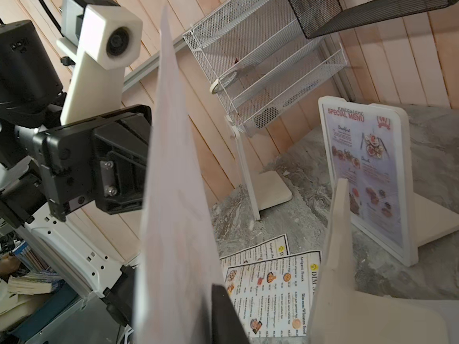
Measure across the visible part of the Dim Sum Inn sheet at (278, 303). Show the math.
Physical size: about 13.2 cm
Opposite edges: (271, 260), (284, 336)
Size in the image = sqrt((284 - 271)^2 + (336 - 260)^2) = 77 px
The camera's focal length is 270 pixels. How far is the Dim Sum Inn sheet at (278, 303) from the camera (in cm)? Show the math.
Depth = focal length * physical size / size in the image = 270 * 13.2 / 77 = 46.3 cm
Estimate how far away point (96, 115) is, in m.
0.21
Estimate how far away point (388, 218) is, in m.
0.39
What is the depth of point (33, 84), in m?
0.22
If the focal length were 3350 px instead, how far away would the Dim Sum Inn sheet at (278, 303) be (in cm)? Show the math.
Depth = focal length * physical size / size in the image = 3350 * 13.2 / 77 = 574.3 cm
